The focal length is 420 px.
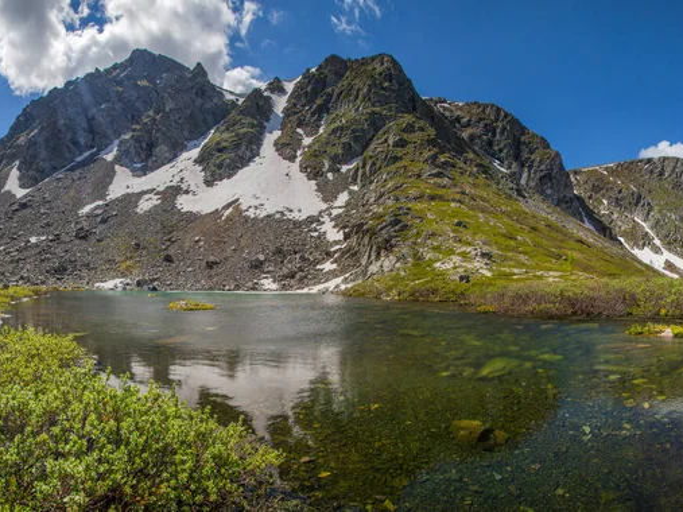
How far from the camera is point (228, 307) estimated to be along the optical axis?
75613 mm

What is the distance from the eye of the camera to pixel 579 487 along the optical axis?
12236 millimetres

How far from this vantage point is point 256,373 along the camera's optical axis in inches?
1059

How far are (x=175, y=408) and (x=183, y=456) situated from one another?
193cm

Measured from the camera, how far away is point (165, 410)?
9.92 meters

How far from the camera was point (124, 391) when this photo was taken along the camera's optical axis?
10141 millimetres

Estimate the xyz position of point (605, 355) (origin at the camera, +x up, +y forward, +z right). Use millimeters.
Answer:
(-6967, 28946, 18501)

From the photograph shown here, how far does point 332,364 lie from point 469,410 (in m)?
12.1

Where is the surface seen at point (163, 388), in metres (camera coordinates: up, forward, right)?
(-7.27, 23.55, -9.66)

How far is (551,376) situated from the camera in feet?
78.8

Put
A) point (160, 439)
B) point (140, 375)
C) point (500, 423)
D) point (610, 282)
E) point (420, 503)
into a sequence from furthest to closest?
1. point (610, 282)
2. point (140, 375)
3. point (500, 423)
4. point (420, 503)
5. point (160, 439)

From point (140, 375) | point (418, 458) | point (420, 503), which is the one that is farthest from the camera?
point (140, 375)

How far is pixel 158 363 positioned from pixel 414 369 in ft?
59.0

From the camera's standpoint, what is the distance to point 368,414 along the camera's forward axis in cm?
1883

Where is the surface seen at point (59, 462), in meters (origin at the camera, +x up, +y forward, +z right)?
(-3.38, 7.09, -4.57)

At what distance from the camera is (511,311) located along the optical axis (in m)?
55.5

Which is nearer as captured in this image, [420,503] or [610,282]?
[420,503]

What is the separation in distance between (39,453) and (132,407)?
174 centimetres

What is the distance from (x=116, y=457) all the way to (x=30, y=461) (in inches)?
56.0

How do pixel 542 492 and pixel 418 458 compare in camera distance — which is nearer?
pixel 542 492

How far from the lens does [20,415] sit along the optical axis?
9.25 m

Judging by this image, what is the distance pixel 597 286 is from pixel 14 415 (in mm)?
60402

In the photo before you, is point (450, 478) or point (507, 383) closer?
point (450, 478)
